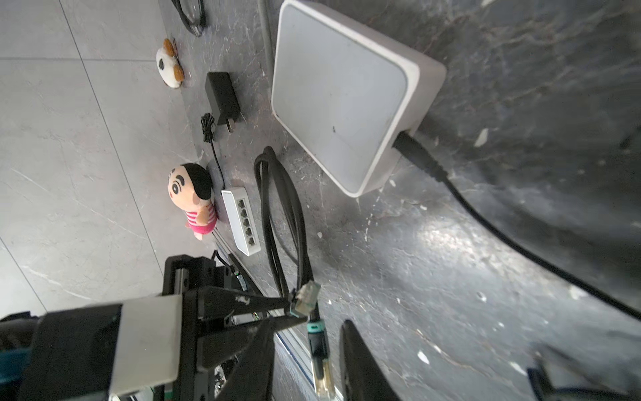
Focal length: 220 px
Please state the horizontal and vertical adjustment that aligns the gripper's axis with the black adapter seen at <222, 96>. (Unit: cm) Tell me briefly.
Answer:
Move the gripper 10.1 centimetres left and 7.2 centimetres up.
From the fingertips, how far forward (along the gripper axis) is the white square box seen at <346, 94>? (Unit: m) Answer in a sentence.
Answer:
The forward offset of the white square box seen at <346, 94> from the gripper's fingertips along the gripper's axis is 0.061 metres.
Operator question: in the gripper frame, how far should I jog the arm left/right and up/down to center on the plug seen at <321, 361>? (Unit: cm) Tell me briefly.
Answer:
The gripper should go 1.0 centimetres right and 6.1 centimetres down.
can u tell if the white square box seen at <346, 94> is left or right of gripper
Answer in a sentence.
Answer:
Measured against the claw, the white square box seen at <346, 94> lies right.
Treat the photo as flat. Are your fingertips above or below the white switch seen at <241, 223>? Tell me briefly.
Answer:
In the photo, the fingertips are below the white switch seen at <241, 223>.
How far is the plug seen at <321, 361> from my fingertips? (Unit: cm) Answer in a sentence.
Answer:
From the end effector fingertips to the plug seen at <321, 361> it is 6.6 centimetres.
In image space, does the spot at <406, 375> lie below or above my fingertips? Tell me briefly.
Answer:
The spot at <406, 375> appears below the fingertips in the camera image.
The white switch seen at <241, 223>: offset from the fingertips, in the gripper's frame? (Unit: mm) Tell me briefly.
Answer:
You'd move 101 millimetres left, 99 millimetres down and 239 millimetres forward.
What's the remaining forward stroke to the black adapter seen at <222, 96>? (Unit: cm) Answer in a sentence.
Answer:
Moving straight along its axis, the tool tip reaches the level of the black adapter seen at <222, 96> after 23.9 centimetres.
